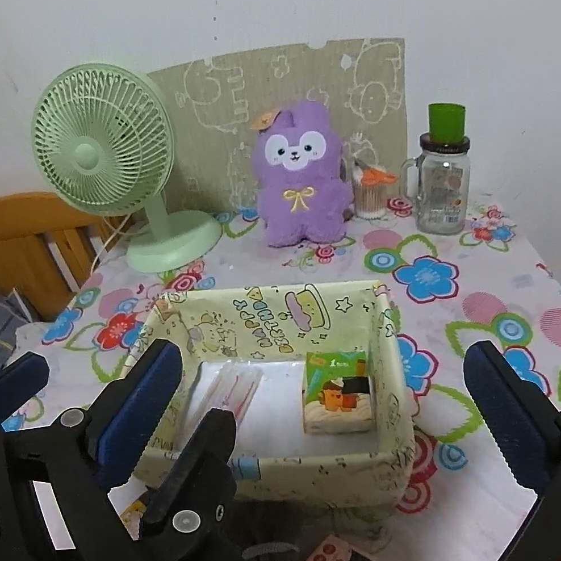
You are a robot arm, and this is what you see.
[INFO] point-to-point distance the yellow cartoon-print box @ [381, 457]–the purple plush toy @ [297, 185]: 39 centimetres.
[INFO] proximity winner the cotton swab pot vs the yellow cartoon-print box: The yellow cartoon-print box.
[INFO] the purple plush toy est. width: 12 centimetres.
